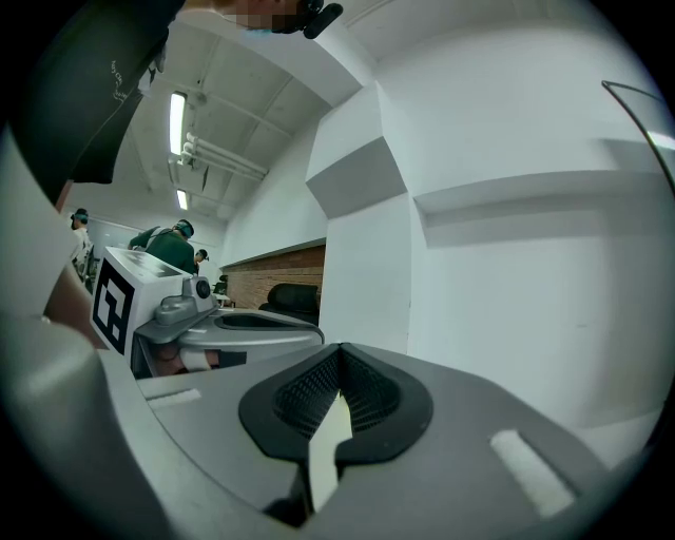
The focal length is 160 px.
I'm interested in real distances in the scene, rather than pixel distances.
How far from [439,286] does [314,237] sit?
0.69m

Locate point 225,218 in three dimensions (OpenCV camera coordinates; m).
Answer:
(-3.269, -1.372, 3.859)

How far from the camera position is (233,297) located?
2.58 m

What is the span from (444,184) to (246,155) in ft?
9.62

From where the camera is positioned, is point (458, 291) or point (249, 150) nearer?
point (458, 291)

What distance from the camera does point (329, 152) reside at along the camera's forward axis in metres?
0.59

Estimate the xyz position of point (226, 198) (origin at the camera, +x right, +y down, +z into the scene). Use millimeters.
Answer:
(-2700, -1619, 3138)

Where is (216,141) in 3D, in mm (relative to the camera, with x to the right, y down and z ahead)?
(-2000, -2030, 1789)

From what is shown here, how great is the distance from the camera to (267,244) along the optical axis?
1.45 meters

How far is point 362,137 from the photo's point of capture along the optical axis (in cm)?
46.7

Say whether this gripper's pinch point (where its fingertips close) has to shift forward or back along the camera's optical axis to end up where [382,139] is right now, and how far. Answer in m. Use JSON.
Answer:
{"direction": "forward", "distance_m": 0.309}

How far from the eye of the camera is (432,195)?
18.51 inches

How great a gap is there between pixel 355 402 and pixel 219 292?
13.181 feet

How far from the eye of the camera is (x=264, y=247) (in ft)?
4.93

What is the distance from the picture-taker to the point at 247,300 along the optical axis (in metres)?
2.00

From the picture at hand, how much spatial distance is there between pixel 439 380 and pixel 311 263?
3.631ft

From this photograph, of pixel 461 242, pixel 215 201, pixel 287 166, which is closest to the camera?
pixel 461 242

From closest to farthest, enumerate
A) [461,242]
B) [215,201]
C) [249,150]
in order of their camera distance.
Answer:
[461,242], [249,150], [215,201]

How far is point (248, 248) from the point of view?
6.295 ft

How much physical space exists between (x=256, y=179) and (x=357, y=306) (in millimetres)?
2712

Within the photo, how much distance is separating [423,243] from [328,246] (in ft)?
1.33

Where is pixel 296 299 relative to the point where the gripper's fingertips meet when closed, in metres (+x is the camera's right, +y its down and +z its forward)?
(-0.248, 0.135, 0.803)

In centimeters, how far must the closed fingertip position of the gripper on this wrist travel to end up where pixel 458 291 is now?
56.7

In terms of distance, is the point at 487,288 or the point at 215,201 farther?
the point at 215,201

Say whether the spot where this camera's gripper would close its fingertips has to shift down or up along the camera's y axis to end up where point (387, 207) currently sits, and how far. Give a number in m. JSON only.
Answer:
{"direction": "up", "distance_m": 0.269}

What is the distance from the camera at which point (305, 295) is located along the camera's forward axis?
90.2 centimetres

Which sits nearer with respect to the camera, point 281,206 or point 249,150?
point 281,206
